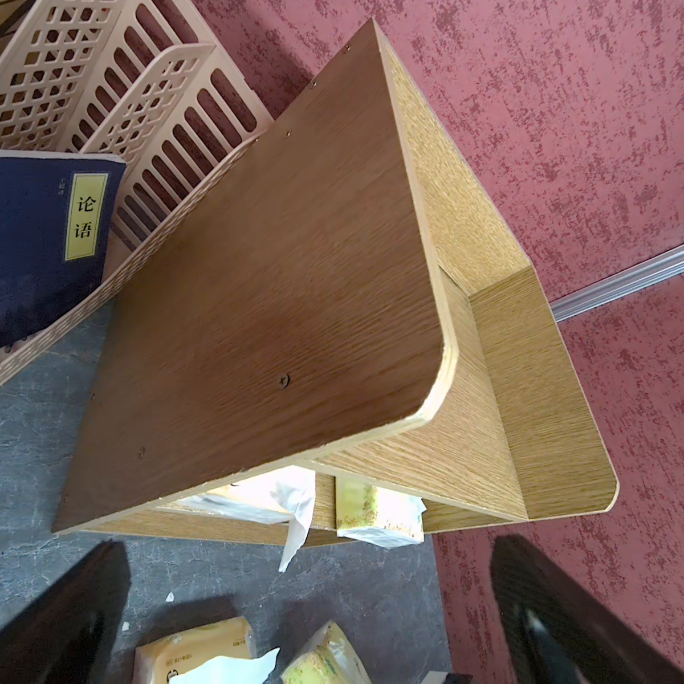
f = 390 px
How far in front of the end effector tip, along its axis, is the pale yellow-green tissue box near (378,514)? Tell me briefly. Answer: Approx. 0.19 m.
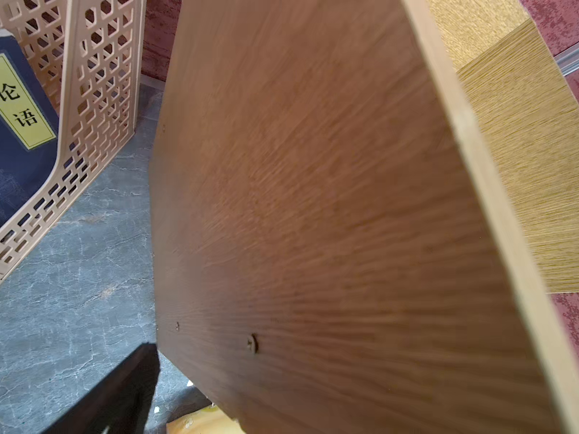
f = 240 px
How far in front of the end effector tip, along its axis, is the lattice file holder near (80,38)? Tell me briefly. Answer: Approx. 0.17 m.
